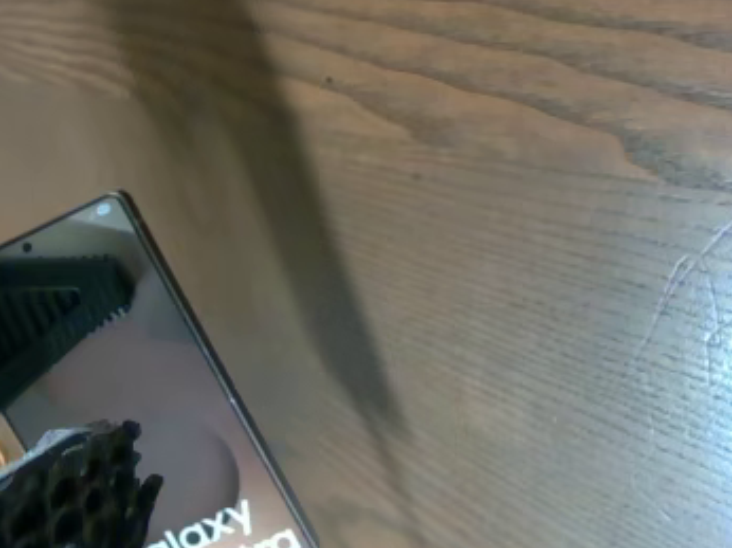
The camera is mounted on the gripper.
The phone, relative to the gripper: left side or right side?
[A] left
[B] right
A

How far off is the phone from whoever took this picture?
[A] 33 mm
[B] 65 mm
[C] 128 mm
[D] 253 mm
D

